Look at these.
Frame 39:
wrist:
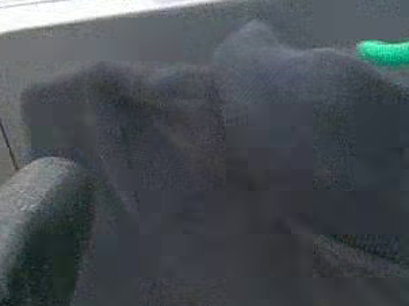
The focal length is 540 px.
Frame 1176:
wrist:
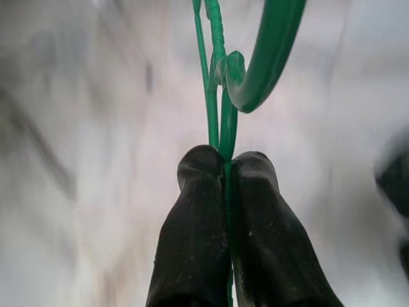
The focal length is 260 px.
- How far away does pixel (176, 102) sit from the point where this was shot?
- 85.0 cm
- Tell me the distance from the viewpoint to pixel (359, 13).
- 83.8 cm
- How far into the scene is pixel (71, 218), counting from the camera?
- 81.5 cm
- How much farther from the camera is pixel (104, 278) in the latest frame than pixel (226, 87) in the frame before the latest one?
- 62.1 cm
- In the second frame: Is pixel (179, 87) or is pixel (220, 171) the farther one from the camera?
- pixel (179, 87)
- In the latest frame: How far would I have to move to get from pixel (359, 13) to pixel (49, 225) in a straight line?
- 121.3 cm
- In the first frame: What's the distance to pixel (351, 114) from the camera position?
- 12.2 cm
